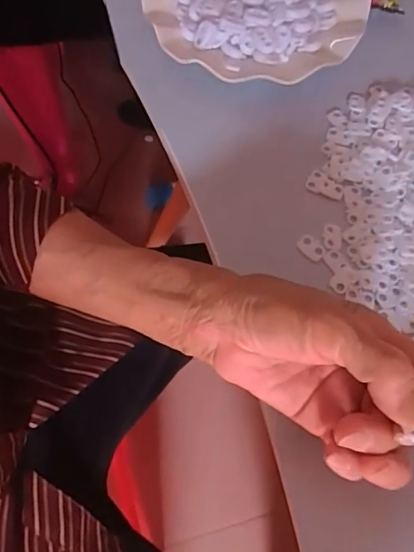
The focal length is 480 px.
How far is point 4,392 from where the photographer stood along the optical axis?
1.291ft

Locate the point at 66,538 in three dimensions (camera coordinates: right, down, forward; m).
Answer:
(-0.110, 0.203, 0.390)

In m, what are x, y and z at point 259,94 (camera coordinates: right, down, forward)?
(0.039, -0.134, 0.346)

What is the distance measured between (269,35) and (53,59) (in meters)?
0.74

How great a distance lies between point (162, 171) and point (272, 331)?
109.3 cm

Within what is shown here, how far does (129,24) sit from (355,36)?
0.18 metres

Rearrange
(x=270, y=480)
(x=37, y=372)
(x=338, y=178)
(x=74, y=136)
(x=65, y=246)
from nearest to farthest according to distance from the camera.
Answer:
(x=65, y=246), (x=338, y=178), (x=37, y=372), (x=270, y=480), (x=74, y=136)

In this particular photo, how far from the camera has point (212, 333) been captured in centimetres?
25.5

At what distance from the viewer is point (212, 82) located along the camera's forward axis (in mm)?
349

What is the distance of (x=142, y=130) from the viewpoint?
4.052ft

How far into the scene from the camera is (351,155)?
34.5 cm

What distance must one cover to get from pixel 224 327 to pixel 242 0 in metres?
0.27

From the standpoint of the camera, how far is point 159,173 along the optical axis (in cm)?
127.9

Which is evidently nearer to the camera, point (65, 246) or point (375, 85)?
point (65, 246)

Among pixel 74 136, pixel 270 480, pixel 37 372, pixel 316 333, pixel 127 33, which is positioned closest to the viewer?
pixel 316 333

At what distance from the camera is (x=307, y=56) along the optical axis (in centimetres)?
36.1

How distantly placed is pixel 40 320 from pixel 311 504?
286 mm

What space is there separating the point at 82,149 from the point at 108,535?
35.52 inches

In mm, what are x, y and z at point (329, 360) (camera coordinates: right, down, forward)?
(55, 38, 224)

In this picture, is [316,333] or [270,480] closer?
[316,333]

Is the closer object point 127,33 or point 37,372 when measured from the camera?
point 127,33

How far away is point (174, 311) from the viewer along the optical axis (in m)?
0.27

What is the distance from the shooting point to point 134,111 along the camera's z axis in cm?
120.3
